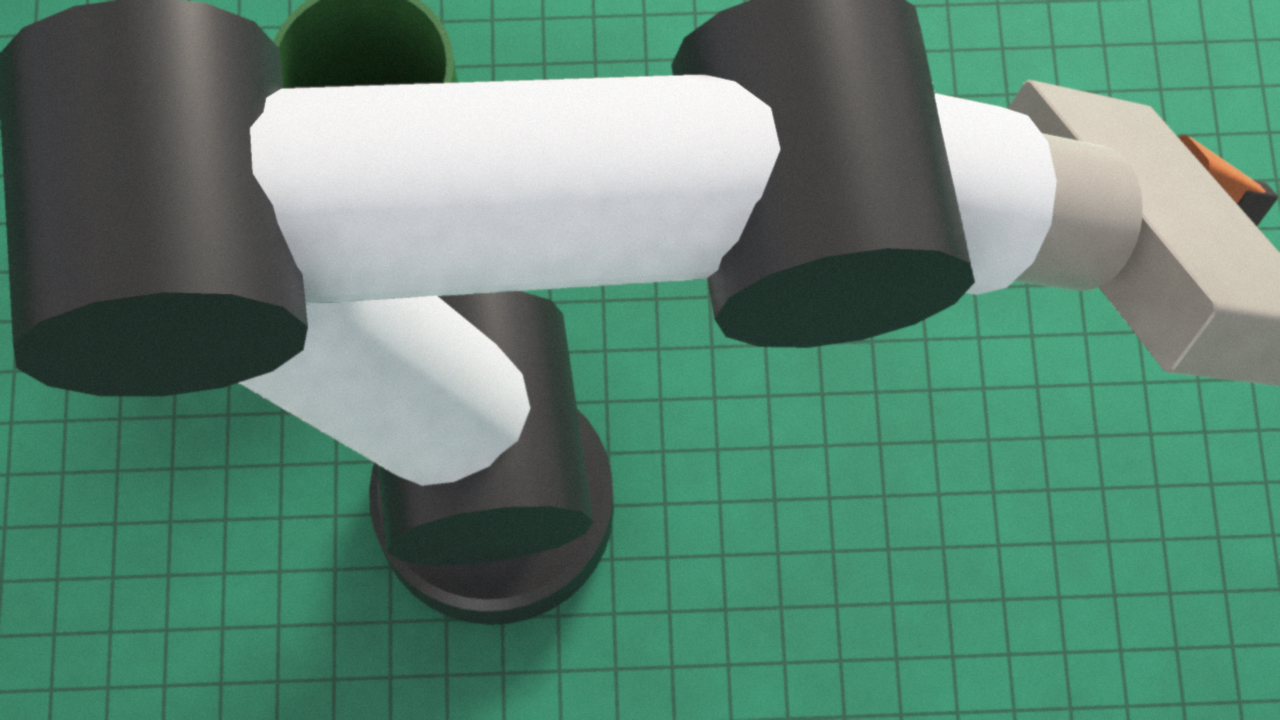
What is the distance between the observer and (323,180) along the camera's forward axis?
58.5cm

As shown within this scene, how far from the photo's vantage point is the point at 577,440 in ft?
2.715

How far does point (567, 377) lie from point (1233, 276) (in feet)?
0.852

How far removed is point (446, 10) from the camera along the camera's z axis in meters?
1.029

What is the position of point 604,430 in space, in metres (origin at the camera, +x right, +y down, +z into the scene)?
(-0.016, 0.031, 0.960)

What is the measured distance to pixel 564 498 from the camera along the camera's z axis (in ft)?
2.633

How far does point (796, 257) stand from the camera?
0.615m

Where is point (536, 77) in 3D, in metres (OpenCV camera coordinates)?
(-0.049, -0.133, 1.017)

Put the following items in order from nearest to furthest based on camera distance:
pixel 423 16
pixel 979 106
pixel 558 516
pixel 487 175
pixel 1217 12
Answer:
1. pixel 487 175
2. pixel 979 106
3. pixel 558 516
4. pixel 423 16
5. pixel 1217 12

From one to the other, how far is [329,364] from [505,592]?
0.257 metres

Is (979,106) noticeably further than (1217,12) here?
No

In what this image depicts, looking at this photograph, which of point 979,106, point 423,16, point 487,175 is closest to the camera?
point 487,175

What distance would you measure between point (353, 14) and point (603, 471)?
0.224 meters

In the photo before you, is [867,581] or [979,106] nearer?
[979,106]

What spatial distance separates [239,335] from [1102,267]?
28.7 centimetres

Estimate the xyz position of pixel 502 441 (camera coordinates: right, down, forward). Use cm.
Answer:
(-5.0, 3.0, 78.9)

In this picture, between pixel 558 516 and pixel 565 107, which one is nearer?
pixel 565 107

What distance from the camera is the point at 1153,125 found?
778 millimetres

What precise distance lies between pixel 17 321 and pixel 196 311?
4.8 centimetres

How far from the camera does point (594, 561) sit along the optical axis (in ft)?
3.021

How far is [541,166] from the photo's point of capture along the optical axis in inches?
23.78

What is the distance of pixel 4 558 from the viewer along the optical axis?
3.085 ft

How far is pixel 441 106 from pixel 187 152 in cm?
7.6
